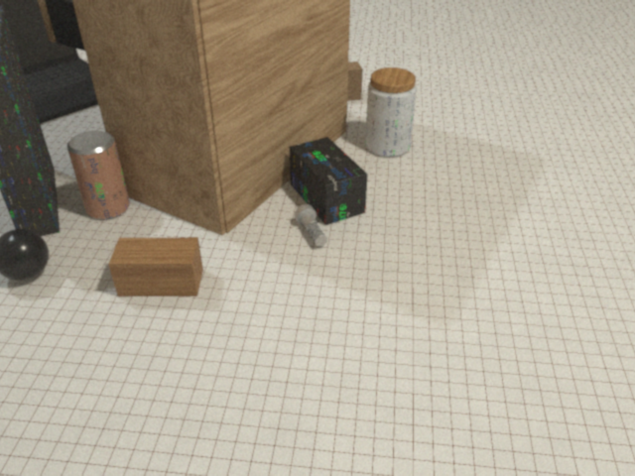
Depth reading at pixel x=91, y=125, in centimeters? ~117.6 cm.
Compute the depth difference, pixel x=361, y=213 minus the box at x=5, y=117. I need it in centimeters. ~15.8 cm.
What's the length of the vector from the can at x=98, y=174 to pixel x=412, y=95, in centimeters? ~51.3 cm.
Work out whether the can at x=98, y=174 or pixel x=620, y=91 is the more distant one. Pixel x=620, y=91.
More than 47 cm between the camera and pixel x=277, y=20? Yes or no? Yes.
Could you estimate how far pixel x=412, y=95 is from the camera, in centimeters? ~101.7 cm.
For this image, is the camera closer to pixel x=331, y=457 or not, when compared with pixel x=423, y=68? Yes or no? Yes.
